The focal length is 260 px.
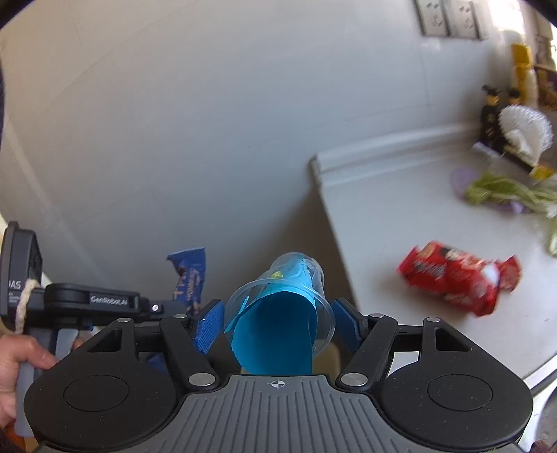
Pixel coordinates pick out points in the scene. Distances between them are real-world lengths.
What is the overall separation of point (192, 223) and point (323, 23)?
1.513 ft

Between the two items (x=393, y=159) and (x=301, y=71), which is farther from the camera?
(x=393, y=159)

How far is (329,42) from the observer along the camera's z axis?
12.60 inches

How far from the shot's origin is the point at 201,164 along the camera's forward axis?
1.479 ft

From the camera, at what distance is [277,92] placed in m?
0.376

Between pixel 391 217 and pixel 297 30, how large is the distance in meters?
0.326

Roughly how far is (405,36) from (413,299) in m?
0.421

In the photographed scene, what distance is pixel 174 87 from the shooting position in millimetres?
356

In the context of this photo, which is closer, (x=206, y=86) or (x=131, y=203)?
(x=206, y=86)

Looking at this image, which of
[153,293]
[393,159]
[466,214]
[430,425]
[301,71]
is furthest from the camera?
[153,293]

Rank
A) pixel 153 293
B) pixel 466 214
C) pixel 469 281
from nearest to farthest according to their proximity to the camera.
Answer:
pixel 469 281, pixel 466 214, pixel 153 293

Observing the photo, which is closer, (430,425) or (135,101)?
(430,425)

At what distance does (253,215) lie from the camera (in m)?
0.520

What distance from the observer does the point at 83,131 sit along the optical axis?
37.5 centimetres

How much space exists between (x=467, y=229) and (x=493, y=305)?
5.48 inches

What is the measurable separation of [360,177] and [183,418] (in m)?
0.458

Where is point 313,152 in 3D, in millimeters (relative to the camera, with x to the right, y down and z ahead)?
(59, -160, 444)

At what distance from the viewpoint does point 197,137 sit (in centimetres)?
41.7

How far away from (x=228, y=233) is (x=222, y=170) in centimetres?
14.3

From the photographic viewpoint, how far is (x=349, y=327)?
3.95 inches

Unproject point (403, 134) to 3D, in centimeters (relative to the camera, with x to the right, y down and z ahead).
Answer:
(22.9, -19.9, 41.4)

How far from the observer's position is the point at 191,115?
0.391 metres

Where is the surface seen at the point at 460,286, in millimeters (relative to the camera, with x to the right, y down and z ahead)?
(158, 39, 187)
